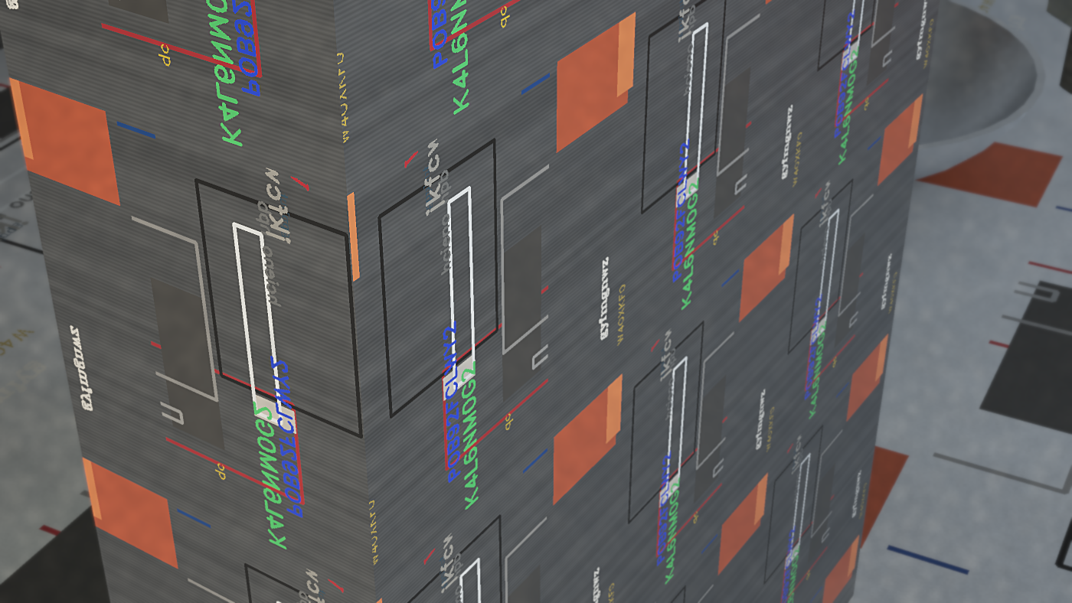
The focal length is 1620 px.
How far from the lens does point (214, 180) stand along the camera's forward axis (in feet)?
0.62

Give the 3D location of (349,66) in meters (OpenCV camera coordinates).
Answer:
(-0.020, -0.025, 0.171)

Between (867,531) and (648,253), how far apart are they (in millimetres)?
217

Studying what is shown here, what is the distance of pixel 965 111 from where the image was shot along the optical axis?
627 mm

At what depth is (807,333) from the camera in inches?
12.74

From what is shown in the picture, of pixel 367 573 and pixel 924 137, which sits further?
pixel 924 137

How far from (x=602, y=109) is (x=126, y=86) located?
0.07 m

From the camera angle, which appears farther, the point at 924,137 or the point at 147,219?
the point at 924,137

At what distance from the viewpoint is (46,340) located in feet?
1.70

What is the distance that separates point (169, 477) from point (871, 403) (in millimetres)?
199

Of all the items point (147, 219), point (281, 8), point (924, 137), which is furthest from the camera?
point (924, 137)

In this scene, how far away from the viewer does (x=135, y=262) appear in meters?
0.21

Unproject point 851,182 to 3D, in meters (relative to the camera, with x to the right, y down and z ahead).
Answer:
(0.062, -0.023, 0.318)

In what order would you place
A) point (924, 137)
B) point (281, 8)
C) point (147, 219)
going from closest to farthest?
point (281, 8) → point (147, 219) → point (924, 137)

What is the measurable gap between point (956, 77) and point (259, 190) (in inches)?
19.85

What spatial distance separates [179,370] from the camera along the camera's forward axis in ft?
0.69

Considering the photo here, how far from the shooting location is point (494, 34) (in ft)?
0.63

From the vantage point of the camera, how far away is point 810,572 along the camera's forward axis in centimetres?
37.8

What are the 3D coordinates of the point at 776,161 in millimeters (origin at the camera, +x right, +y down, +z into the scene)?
(42, -24, 281)

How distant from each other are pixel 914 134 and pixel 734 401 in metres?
0.08

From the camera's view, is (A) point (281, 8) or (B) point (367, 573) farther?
(B) point (367, 573)

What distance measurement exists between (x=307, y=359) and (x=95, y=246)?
3.6 centimetres

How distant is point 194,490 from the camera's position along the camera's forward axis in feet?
0.73
